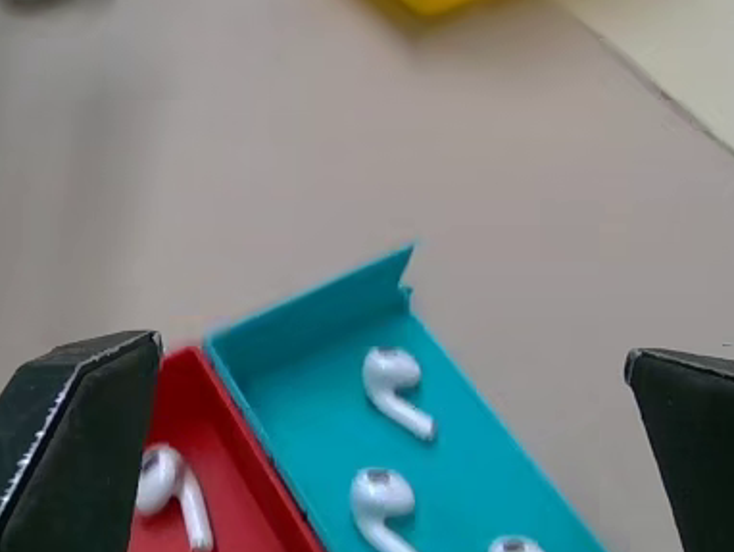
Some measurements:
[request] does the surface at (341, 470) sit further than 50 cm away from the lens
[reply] no
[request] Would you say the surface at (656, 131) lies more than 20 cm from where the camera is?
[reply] yes
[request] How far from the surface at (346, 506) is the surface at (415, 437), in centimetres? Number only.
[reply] 3.0
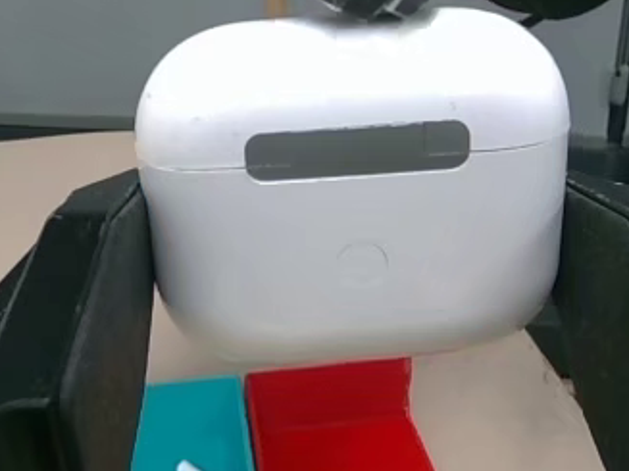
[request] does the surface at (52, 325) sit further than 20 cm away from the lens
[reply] no
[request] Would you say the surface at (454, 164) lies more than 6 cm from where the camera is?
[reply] yes
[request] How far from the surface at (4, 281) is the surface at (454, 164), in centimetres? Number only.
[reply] 4.8
